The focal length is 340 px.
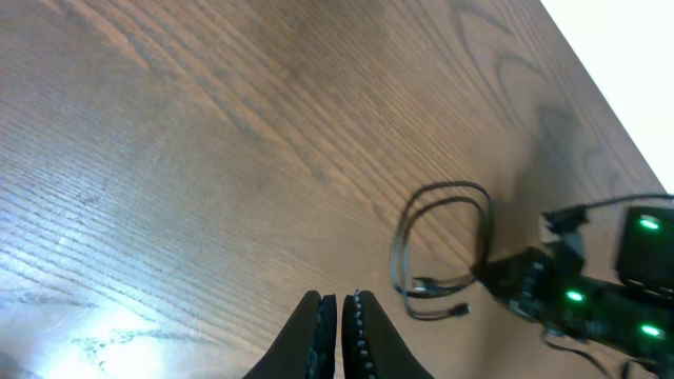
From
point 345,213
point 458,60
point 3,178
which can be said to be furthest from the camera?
point 458,60

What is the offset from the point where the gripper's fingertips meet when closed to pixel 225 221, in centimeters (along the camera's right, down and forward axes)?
(-10.1, -0.5, 21.2)

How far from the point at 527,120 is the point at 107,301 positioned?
0.512 meters

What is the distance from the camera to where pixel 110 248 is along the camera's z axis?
0.271m

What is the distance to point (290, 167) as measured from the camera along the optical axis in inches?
12.81

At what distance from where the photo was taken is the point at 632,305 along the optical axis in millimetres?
281

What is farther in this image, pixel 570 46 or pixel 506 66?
pixel 570 46

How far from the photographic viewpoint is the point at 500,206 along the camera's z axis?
0.461 m

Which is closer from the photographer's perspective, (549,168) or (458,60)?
(458,60)

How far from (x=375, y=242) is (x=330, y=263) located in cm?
5.7

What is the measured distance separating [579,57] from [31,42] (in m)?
0.616

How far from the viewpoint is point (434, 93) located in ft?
1.262

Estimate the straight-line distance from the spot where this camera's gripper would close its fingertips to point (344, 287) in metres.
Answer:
0.287

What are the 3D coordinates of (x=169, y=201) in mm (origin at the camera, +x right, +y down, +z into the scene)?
(-142, 10, 285)

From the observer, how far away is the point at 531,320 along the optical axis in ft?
1.172

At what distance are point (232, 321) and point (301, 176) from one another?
6.04 inches

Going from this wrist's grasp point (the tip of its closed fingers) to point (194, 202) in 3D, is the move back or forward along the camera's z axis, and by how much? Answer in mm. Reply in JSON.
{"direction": "forward", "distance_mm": 198}

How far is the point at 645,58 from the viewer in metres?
0.437

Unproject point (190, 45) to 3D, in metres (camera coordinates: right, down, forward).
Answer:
(-0.120, -0.116, 0.274)

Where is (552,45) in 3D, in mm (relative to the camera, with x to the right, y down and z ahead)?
(287, -195, 457)

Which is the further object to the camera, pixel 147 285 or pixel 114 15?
pixel 147 285

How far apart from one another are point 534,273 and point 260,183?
0.286 metres

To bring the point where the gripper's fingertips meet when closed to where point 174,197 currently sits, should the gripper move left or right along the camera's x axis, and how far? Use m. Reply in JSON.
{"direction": "left", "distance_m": 0.138}

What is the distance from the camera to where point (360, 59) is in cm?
34.0

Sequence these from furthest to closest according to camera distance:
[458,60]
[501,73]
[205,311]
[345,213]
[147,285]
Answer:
1. [501,73]
2. [458,60]
3. [345,213]
4. [205,311]
5. [147,285]

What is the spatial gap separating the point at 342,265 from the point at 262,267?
0.086m

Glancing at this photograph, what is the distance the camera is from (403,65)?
362mm
